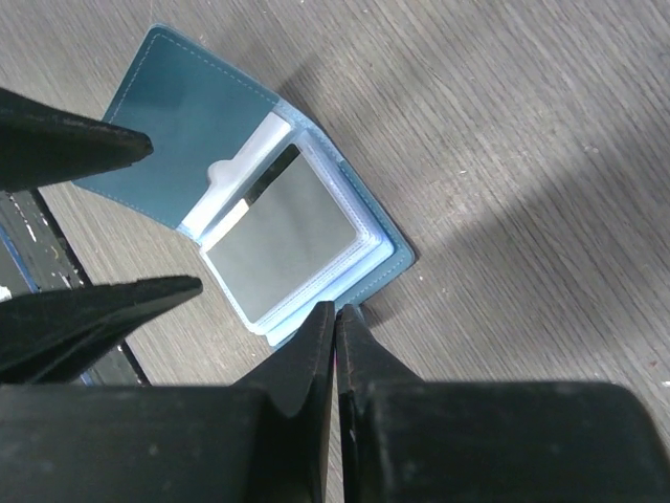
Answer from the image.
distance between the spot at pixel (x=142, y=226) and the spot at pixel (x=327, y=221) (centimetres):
14.9
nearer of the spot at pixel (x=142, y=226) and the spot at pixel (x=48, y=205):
spot at pixel (x=142, y=226)
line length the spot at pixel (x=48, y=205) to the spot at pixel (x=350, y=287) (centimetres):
26.1
